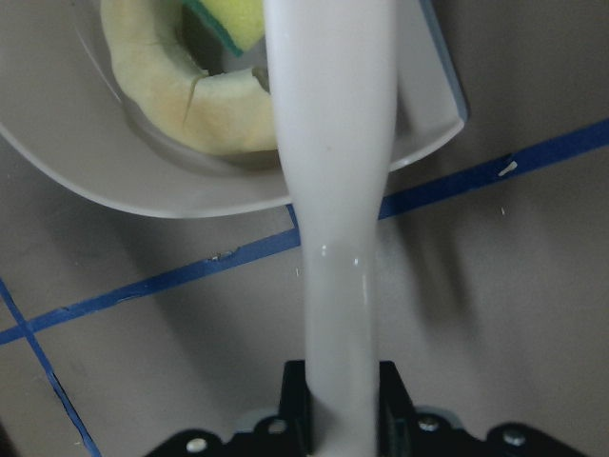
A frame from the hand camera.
I need to know which of point column 367, row 377 and point column 80, row 281 is farther from the camera.
point column 80, row 281

I need to know which of point column 76, row 230 and point column 351, row 334 is farther from the camera.
point column 76, row 230

I need to know which of point column 520, row 33 and point column 10, row 366 is farther from the camera.
point column 10, row 366

What's the camera's distance to point column 146, row 273? Use m. Round it.
0.27 m

Let me check the distance from point column 76, row 230 to point column 351, row 334. Use m. Round it.
0.21 m

